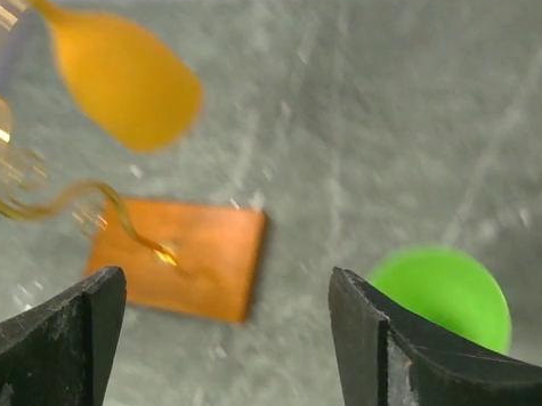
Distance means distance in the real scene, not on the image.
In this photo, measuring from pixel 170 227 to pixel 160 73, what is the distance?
23.7 centimetres

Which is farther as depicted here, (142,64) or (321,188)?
(321,188)

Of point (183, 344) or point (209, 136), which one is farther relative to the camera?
point (209, 136)

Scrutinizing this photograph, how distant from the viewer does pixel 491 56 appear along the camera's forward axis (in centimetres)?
51.9

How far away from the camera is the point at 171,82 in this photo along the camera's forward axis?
36.0 centimetres

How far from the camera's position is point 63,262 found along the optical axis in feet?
2.01

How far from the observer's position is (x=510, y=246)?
44.8 centimetres

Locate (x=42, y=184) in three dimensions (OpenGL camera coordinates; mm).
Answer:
(-319, 26, -673)

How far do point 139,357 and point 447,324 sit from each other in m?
0.35

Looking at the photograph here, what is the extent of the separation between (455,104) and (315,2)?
8.92 inches

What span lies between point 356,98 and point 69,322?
1.619 feet

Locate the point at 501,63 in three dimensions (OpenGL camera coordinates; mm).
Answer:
(231, 140, -512)

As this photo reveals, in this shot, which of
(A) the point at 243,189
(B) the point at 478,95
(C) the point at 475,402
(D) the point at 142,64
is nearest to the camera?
(C) the point at 475,402

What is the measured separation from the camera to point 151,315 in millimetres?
544

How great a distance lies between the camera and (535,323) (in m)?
0.42

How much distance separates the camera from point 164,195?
59.6 cm

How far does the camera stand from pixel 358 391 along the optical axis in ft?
0.36
